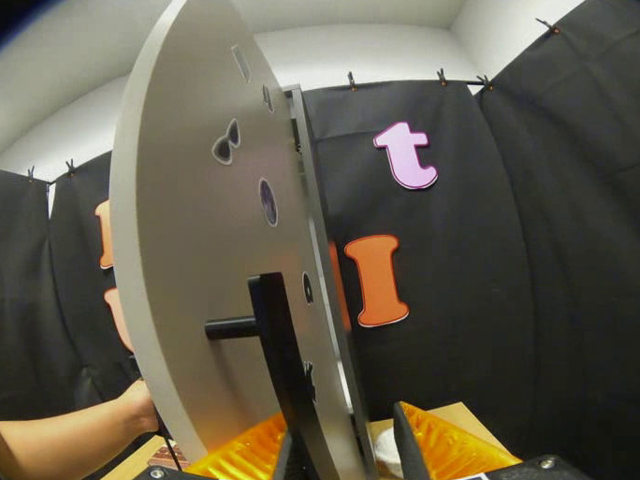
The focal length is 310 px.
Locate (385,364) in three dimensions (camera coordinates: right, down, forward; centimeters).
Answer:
(15.3, 33.5, 64.7)

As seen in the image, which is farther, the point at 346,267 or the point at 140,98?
the point at 346,267

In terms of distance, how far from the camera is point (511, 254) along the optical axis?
68.5 cm

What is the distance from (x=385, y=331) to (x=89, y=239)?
38.78 inches

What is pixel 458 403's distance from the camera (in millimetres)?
598

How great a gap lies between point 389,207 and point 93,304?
95.4 cm

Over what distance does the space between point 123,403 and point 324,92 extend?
35.40 inches

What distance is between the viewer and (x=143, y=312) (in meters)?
0.09

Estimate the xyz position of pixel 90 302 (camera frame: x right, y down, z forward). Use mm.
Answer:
(-754, 200, 750)

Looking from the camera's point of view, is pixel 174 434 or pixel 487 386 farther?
pixel 487 386

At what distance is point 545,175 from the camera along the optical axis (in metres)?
0.62

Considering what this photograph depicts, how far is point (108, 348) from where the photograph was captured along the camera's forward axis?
716mm

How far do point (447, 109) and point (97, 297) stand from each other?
48.99 inches

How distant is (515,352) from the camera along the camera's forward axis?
642 mm

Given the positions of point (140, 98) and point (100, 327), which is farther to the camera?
point (100, 327)

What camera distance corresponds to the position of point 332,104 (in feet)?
2.46

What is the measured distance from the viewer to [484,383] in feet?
2.07

